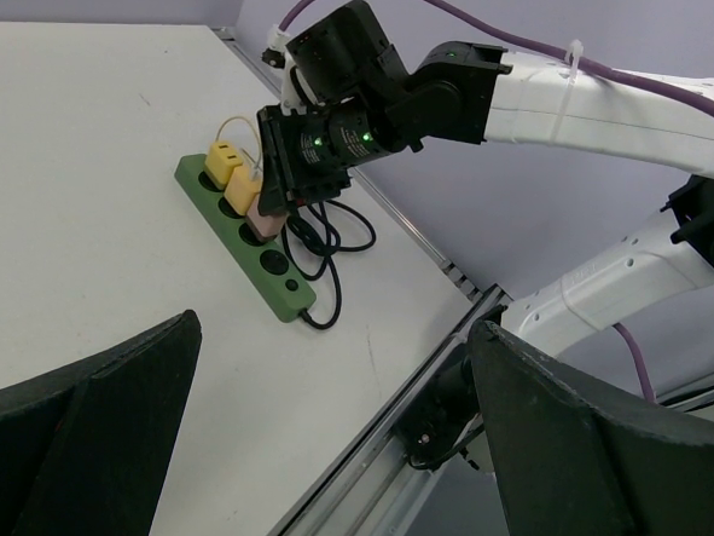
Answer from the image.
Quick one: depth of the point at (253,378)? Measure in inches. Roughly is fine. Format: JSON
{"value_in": 20}
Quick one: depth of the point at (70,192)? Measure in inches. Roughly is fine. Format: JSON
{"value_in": 20}
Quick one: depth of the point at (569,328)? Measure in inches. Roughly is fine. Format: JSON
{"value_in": 18}
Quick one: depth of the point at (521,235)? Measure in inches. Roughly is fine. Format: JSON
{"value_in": 31}
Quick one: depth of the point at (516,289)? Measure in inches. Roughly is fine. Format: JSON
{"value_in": 32}
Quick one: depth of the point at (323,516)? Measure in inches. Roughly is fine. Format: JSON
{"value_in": 18}
